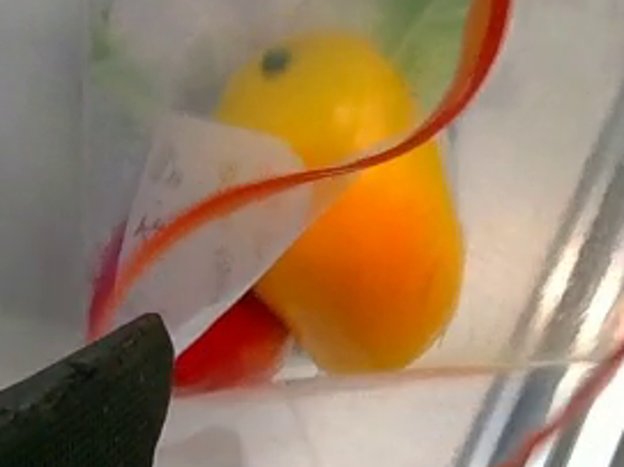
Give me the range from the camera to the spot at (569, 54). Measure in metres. Its depth is about 0.411 m.
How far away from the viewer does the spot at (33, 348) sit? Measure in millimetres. The depth is 351 mm.
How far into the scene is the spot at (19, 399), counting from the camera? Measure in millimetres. 115 mm, roughly.
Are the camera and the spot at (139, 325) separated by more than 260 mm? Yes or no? no
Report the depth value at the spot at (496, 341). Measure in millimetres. 389 mm, roughly.
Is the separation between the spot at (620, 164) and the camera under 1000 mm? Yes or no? yes
